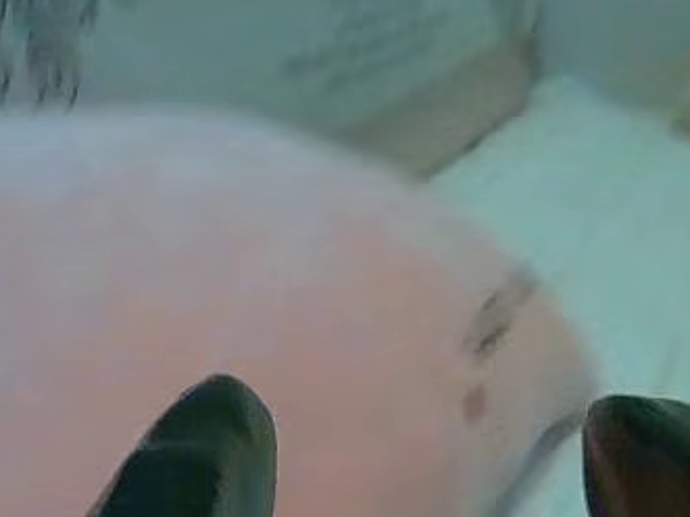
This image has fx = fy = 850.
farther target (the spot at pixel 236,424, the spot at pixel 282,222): The spot at pixel 282,222
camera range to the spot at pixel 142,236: 25.7 cm
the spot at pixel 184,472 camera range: 7.4 cm
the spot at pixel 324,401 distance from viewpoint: 23.1 cm
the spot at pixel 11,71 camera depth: 37.6 cm
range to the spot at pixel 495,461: 27.3 cm
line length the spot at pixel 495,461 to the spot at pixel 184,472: 21.5 cm
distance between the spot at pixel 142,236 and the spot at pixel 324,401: 7.6 cm
